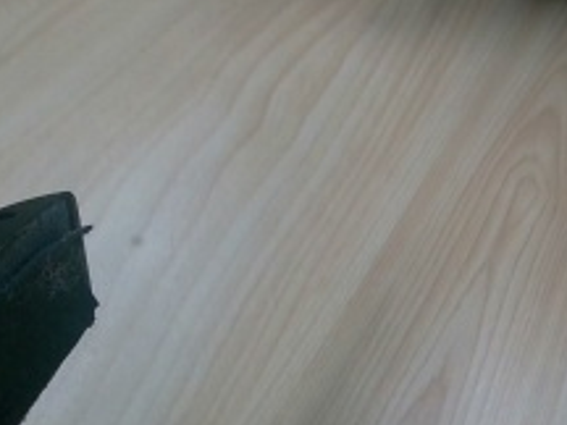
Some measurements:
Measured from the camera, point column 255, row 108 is 24.6 centimeters away.
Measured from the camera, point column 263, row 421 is 17.1 centimeters away.
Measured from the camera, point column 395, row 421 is 17.4 centimeters away.
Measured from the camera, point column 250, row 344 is 18.4 centimeters away.
